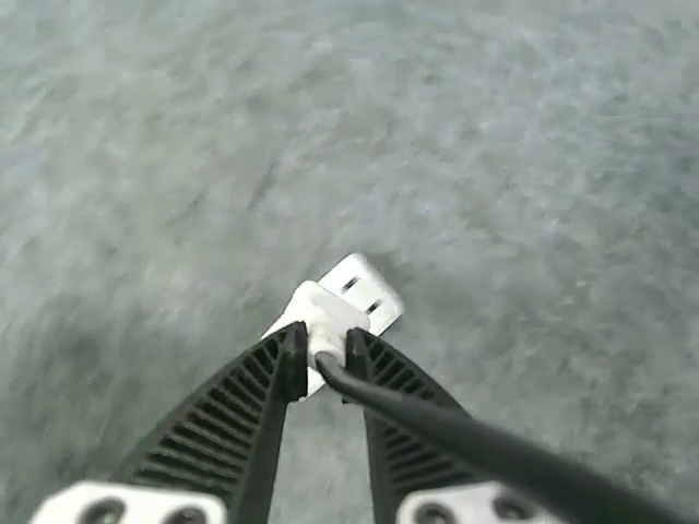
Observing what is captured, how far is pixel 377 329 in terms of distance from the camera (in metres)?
0.19

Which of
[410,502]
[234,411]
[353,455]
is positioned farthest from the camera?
[353,455]

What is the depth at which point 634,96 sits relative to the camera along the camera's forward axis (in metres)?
0.21

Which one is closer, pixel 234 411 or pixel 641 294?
pixel 234 411

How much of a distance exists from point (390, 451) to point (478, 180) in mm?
141

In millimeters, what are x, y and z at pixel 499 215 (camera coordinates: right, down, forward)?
(57, -19, 202)

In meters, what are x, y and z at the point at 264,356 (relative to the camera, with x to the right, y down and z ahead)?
(-0.022, 0.022, 0.116)

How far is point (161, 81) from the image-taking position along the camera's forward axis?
0.708ft

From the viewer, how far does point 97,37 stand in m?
0.22

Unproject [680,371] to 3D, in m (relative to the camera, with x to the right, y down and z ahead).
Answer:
(0.124, 0.042, 0.190)

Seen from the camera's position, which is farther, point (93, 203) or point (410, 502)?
point (93, 203)

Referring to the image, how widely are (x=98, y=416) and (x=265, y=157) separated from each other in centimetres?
12.3

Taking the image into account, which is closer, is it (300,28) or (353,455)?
(353,455)

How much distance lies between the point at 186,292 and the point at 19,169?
0.09m

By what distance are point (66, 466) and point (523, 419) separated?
0.18 meters

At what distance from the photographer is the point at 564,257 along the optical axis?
0.20 m

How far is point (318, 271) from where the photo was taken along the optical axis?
200 mm

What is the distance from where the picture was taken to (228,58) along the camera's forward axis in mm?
217

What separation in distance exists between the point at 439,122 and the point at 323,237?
0.228 feet

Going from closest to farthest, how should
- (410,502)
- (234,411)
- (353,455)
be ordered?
(410,502)
(234,411)
(353,455)

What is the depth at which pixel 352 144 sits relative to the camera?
20.9 centimetres

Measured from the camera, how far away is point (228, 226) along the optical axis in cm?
20.5

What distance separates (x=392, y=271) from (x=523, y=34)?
0.12 meters
